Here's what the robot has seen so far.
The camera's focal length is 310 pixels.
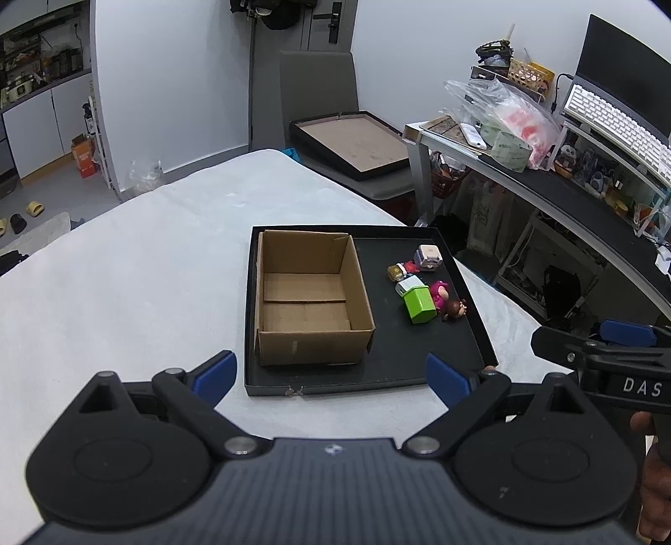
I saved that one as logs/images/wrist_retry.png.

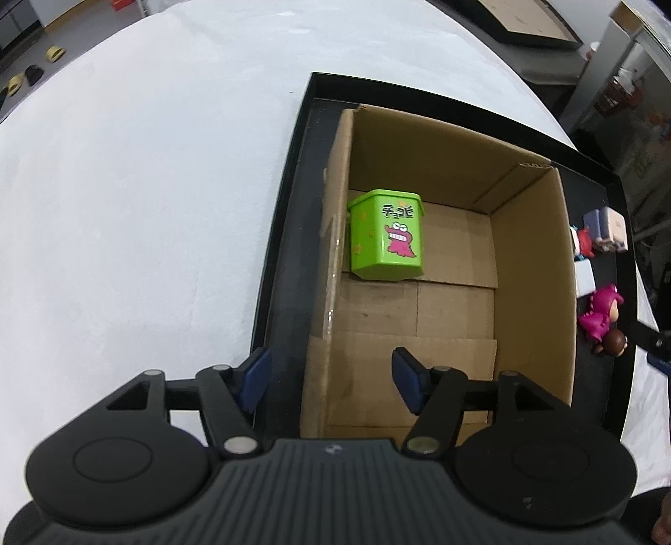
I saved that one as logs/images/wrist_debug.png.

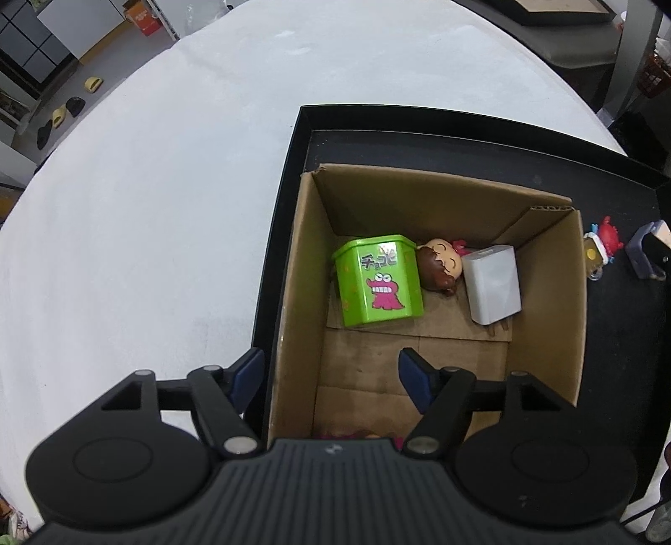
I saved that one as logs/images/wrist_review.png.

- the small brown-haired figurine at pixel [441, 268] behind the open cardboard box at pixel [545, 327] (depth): 3.8 centimeters
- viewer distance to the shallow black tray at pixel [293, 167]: 25.3 centimeters
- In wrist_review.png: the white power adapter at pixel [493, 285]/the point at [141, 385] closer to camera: The point at [141, 385]
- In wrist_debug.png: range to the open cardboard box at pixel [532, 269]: 19.2 centimeters
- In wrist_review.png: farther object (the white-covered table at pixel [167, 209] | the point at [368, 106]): The white-covered table at pixel [167, 209]
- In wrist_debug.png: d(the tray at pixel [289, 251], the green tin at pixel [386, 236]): 8.6 centimeters
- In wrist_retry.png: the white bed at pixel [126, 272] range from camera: 53.8 centimeters
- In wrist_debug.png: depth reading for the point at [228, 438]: 6.2 centimeters
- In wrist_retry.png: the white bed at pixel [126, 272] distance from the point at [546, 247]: 124.3 centimeters
